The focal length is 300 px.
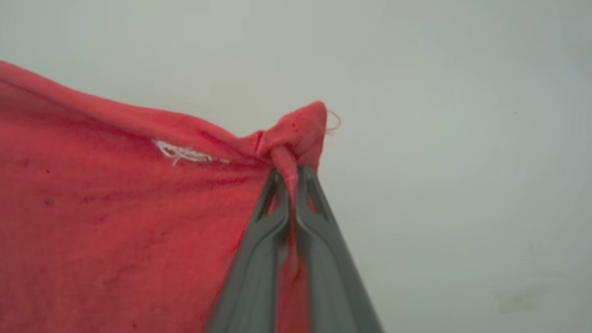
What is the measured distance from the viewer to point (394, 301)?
493 millimetres

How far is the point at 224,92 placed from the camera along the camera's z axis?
428 millimetres

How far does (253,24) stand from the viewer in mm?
400

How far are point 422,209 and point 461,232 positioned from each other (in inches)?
2.62

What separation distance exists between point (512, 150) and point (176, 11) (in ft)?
1.601

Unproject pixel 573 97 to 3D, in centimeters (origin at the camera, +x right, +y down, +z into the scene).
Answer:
(33.8, -8.4, 36.1)

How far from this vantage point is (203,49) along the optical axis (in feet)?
1.357

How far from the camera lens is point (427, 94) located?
0.386 meters

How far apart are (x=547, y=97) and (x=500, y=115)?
56 mm

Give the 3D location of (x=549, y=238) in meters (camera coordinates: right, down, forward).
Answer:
(0.354, 0.101, 0.420)

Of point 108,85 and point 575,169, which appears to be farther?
point 108,85

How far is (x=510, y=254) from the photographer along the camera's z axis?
17.22 inches

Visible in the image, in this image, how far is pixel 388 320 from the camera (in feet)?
1.659

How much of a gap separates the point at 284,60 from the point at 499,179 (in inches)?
12.94

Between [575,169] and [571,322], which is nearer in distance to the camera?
[575,169]

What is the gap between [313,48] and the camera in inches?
15.51
